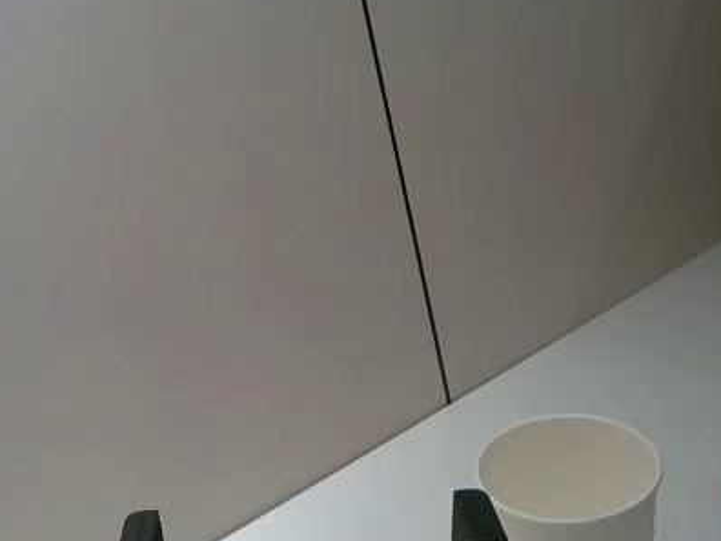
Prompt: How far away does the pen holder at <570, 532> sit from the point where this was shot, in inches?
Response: Close to 13.1 inches.

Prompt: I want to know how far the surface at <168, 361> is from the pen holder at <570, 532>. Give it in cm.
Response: It's about 28.0 centimetres.

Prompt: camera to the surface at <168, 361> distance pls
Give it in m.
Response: Looks like 0.486 metres.

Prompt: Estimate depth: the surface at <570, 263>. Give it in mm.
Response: The camera is 704 millimetres from the surface at <570, 263>.

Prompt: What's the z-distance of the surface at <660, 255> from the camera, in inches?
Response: It's 30.7 inches away.

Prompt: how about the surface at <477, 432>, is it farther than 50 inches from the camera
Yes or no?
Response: no

